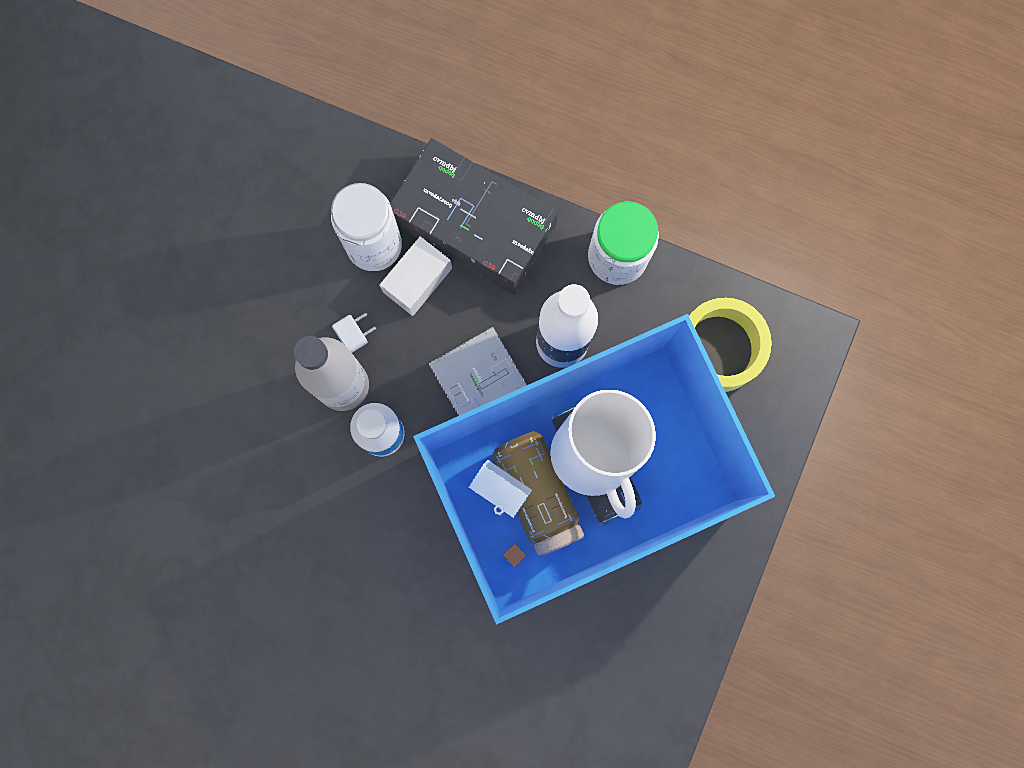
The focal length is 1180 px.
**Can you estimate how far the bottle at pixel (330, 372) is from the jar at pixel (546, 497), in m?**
0.27 metres.

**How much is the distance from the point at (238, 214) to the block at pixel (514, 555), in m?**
0.51 metres.

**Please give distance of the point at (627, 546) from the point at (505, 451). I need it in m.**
0.18 metres.

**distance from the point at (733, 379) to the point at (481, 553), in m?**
0.34 metres.

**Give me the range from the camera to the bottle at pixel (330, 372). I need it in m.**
1.17 metres.

